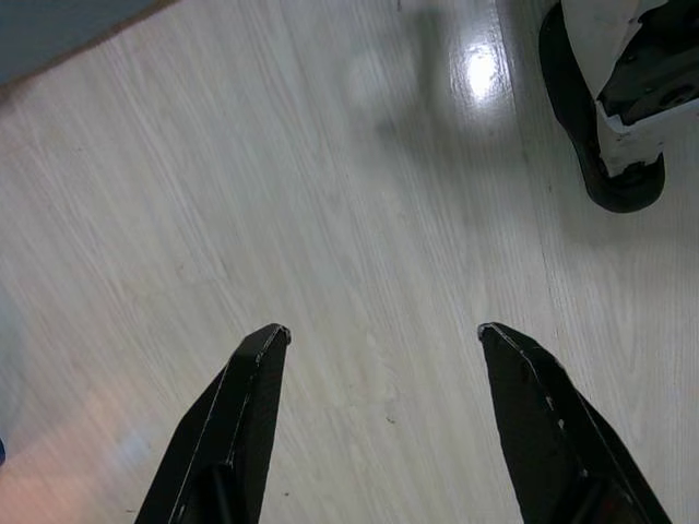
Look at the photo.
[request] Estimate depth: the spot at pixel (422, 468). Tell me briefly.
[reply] The camera is separated from the spot at pixel (422, 468) by 59.6 cm.
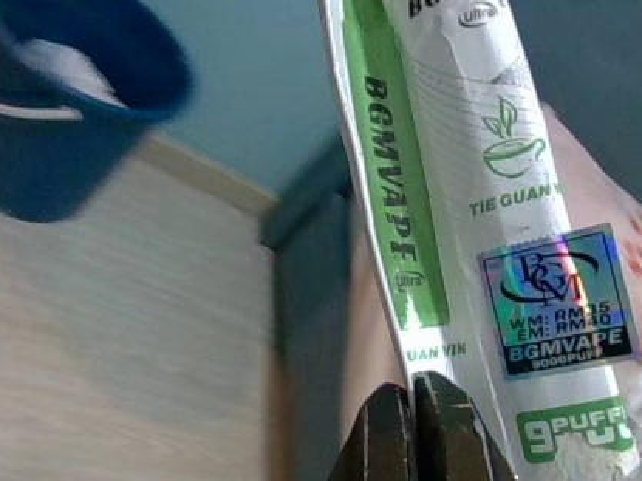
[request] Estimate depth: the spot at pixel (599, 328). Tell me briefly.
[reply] The camera is separated from the spot at pixel (599, 328) by 11.1 cm.
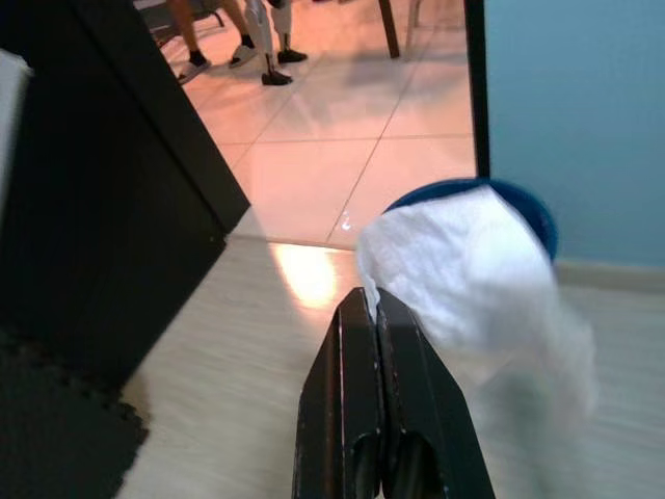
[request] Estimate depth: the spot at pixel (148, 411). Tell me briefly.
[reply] The camera is separated from the spot at pixel (148, 411) by 97.2 cm.
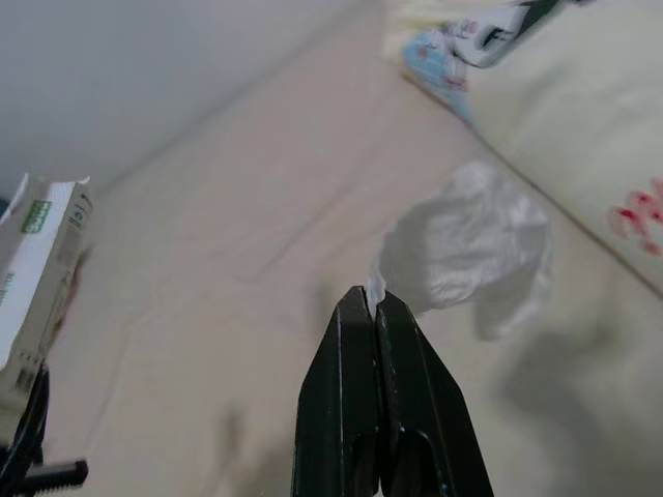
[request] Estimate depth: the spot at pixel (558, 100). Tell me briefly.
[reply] The camera is separated from the spot at pixel (558, 100) by 27.9 cm.
